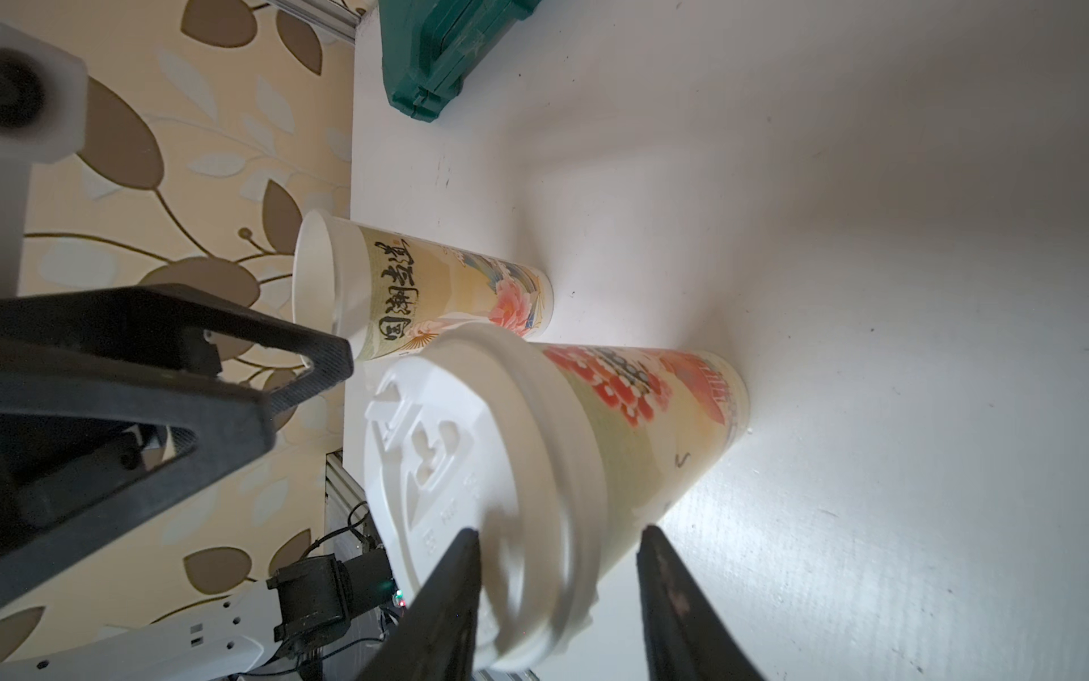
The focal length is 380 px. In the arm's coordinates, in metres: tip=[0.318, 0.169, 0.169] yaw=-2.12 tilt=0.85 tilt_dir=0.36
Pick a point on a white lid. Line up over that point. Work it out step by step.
White lid: at (478, 445)
Where the gripper would land: (555, 550)
Offset right in the picture ≈ -0.011 m
Offset up in the picture ≈ 0.025 m
Picture right, in the arm's axes = (cos(yaw), sin(yaw)) = (cos(-2.12), sin(-2.12)) = (-0.522, -0.853)
Picture up, in the arm's axes = (-sin(yaw), cos(yaw)) = (0.853, -0.522)
Move = offset right · picture right + offset up · picture up = -0.011 · (-0.522, -0.853) + 0.025 · (0.853, -0.522) = (0.027, -0.004) m
Target = tip + move = (0.318, 0.169) + (0.027, -0.004) = (0.345, 0.165) m
Length of the move = √(0.027² + (-0.004)²) = 0.027 m
Already lined up (within 0.02 m)? 0.027 ≥ 0.02, so no
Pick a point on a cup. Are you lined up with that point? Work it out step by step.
Cup: at (383, 289)
Where the gripper would land: (555, 550)
Offset right in the picture ≈ -0.149 m
Offset up in the picture ≈ 0.074 m
Picture right, in the arm's axes = (cos(yaw), sin(yaw)) = (cos(-2.12), sin(-2.12)) = (-0.522, -0.853)
Picture up, in the arm's axes = (-sin(yaw), cos(yaw)) = (0.853, -0.522)
Move = offset right · picture right + offset up · picture up = -0.149 · (-0.522, -0.853) + 0.074 · (0.853, -0.522) = (0.141, 0.088) m
Target = tip + move = (0.318, 0.169) + (0.141, 0.088) = (0.459, 0.257) m
Length of the move = √(0.141² + 0.088²) = 0.166 m
Lined up (within 0.02 m)? 0.166 ≥ 0.02, so no
